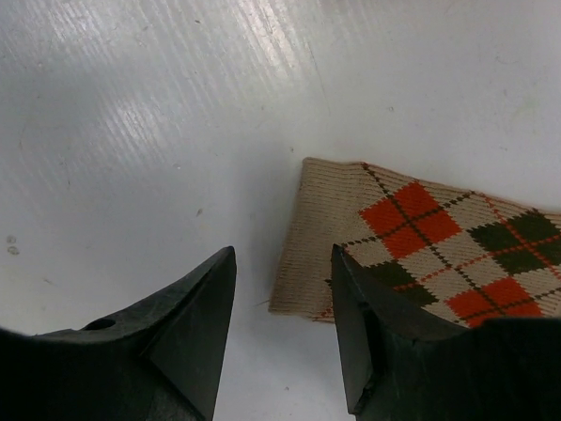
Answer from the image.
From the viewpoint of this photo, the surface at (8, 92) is 151 mm away.
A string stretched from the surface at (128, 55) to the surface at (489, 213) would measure 175 mm.
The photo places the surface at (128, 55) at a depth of 151 mm.
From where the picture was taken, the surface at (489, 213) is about 172 mm away.
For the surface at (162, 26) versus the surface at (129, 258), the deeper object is the surface at (129, 258).
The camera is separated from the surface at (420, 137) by 169 mm.
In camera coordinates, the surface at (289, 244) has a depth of 170 mm.
